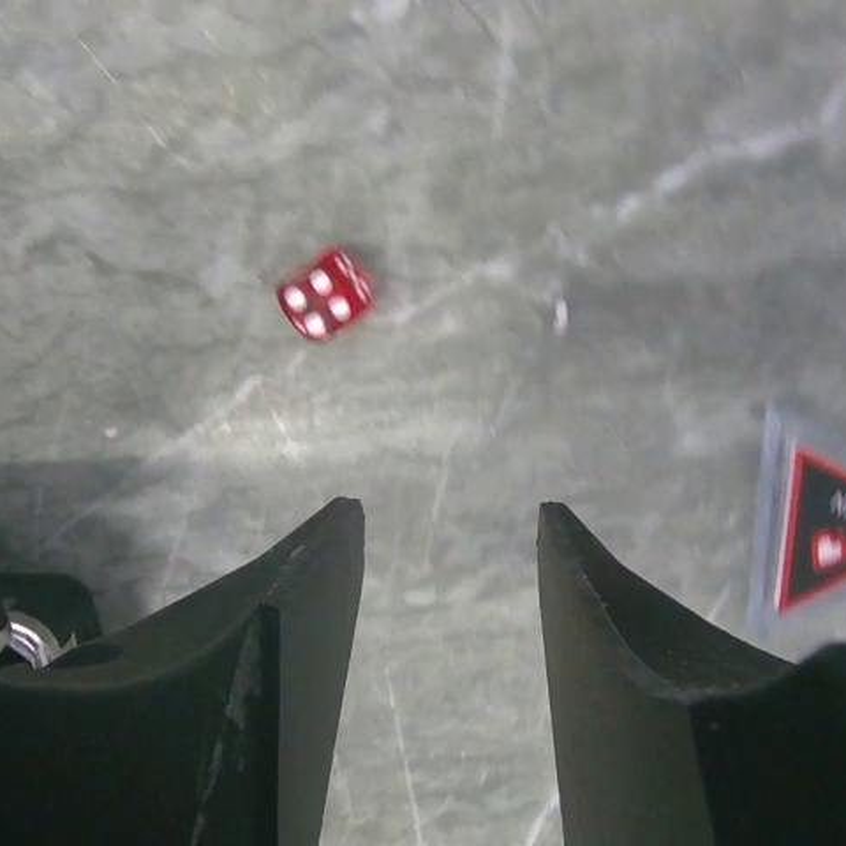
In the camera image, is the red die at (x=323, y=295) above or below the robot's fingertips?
Above.
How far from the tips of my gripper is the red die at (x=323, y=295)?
6.6 centimetres.
